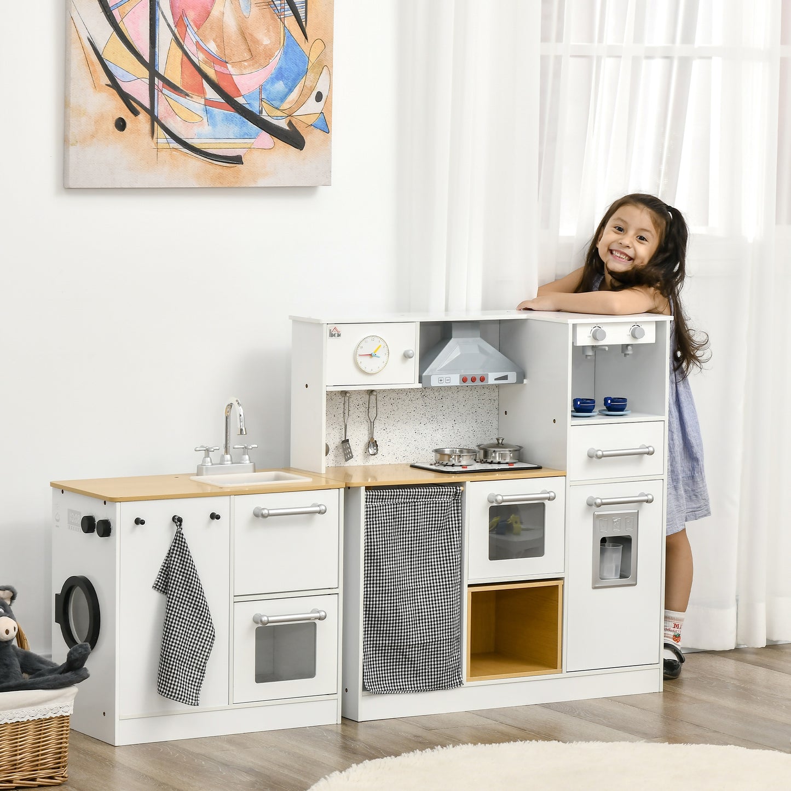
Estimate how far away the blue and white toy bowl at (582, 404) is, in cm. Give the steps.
Endpoints: (572, 405), (595, 405)
Physical span ≈ 6.3 cm
Apparent span = 595 − 572 = 23 px
Focal length ≈ 2280 px
Depth = focal length × physical span ÷ apparent span = 2280 × 6.3 ÷ 23 = 624.5 cm
